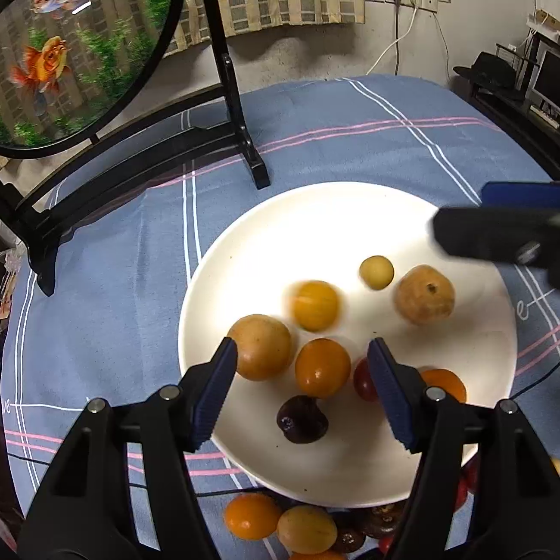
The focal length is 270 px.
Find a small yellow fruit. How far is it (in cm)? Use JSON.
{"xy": [376, 272], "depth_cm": 19.2}
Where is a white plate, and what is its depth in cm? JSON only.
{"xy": [302, 224], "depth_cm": 23.0}
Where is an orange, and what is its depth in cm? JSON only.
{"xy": [322, 367], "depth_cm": 15.0}
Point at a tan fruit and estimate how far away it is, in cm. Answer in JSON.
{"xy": [261, 347], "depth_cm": 15.9}
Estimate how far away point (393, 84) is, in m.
0.383
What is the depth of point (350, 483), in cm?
12.5
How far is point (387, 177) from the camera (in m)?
0.266
